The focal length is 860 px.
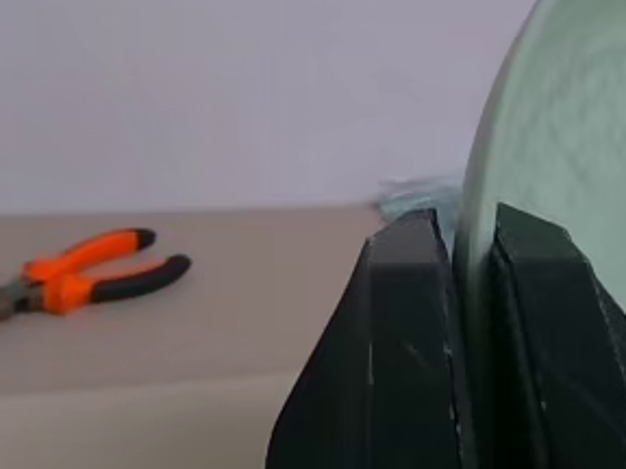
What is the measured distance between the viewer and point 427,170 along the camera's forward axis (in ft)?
2.193

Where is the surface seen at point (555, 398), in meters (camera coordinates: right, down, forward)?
(0.018, 0.012, 0.065)

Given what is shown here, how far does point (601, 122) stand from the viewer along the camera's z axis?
141 mm

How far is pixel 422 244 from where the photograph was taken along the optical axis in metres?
0.082

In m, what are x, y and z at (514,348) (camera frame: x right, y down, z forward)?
(0.017, 0.009, 0.071)

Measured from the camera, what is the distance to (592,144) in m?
0.138

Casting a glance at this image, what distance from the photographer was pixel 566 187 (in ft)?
0.432

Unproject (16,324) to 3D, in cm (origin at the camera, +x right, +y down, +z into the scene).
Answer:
(-15.4, 4.6, 46.8)

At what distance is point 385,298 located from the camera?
7.4 cm

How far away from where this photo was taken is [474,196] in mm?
92

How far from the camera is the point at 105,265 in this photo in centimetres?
51.7

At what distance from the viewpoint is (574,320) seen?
0.234 ft
